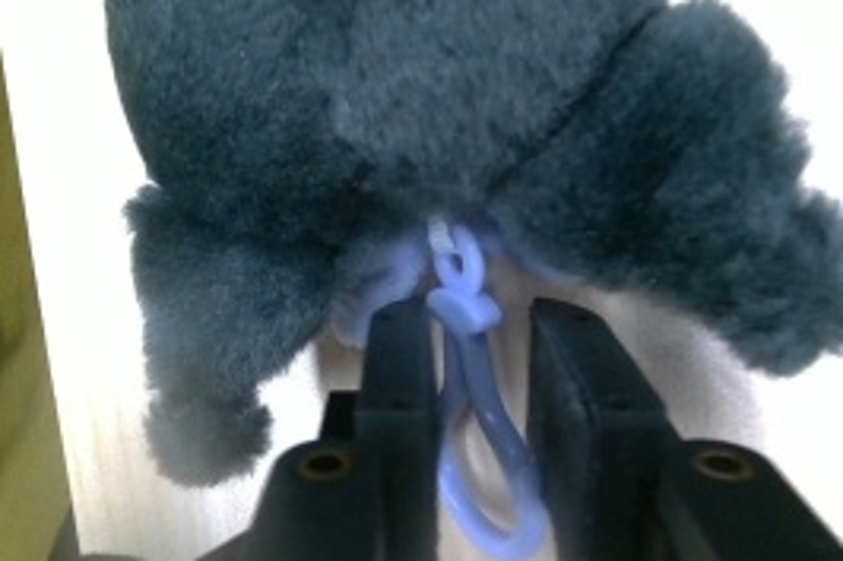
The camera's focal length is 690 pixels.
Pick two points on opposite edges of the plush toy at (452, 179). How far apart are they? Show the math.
Real size ≈ 8.6 cm
Opposite edges: (128, 212), (806, 144)
Size in the image = sqrt((806 - 128)^2 + (212 - 144)^2) = 681 px
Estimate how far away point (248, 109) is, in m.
0.075
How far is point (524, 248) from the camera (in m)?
0.089
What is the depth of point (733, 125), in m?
0.072
